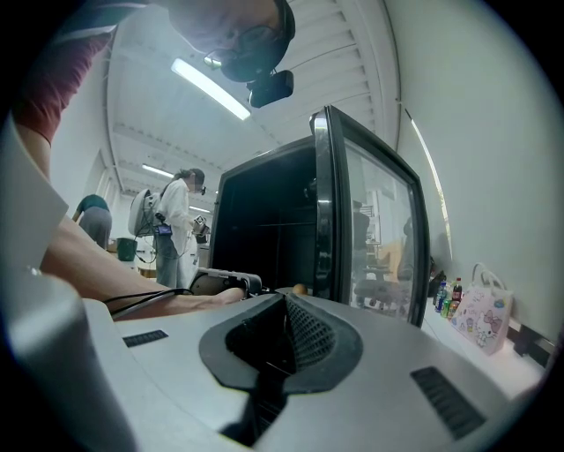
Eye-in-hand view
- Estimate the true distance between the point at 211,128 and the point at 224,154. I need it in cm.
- about 89.2 centimetres
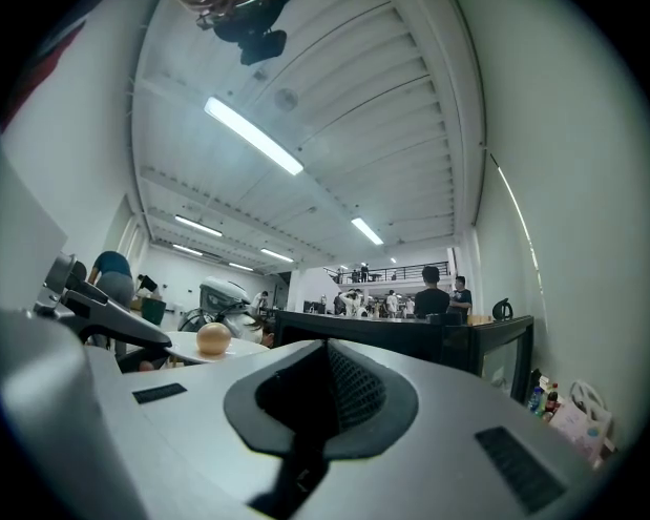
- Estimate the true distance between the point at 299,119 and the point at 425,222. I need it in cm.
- about 319.1 centimetres
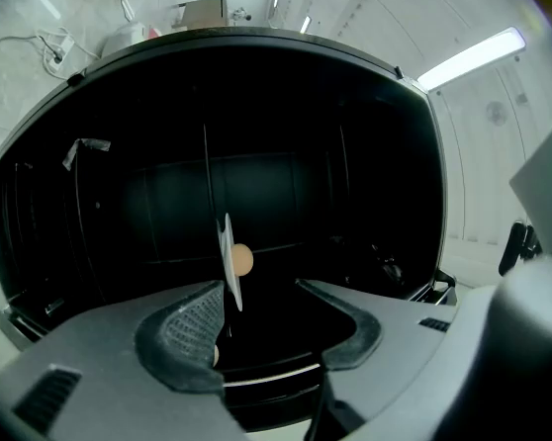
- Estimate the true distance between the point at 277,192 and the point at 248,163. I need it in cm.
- about 10.6 centimetres
